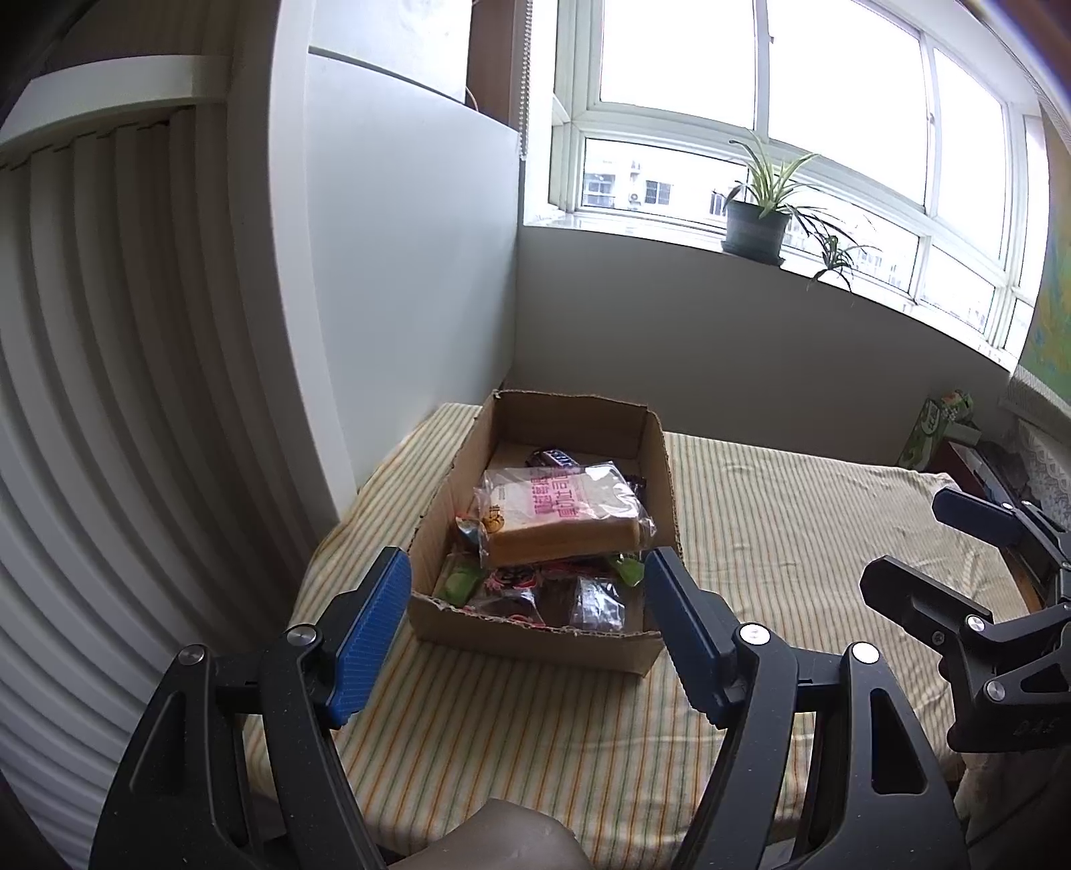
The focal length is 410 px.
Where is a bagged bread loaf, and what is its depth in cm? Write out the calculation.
Pixel: (537, 514)
Endpoints: (480, 519), (642, 507)
Apparent size = sqrt((642 - 480)^2 + (519 - 507)^2) = 162 px
Real size: about 11.2 cm
Distance = focal length * real size / apparent size = 410 * 11.2 / 162 = 28.3 cm
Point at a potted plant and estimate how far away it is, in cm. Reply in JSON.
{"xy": [756, 225], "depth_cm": 64.9}
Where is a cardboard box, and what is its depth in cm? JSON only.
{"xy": [515, 424], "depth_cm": 43.5}
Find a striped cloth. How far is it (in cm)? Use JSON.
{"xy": [608, 753], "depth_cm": 19.0}
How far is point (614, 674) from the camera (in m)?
0.237
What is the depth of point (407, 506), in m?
0.355
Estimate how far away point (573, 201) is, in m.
1.308
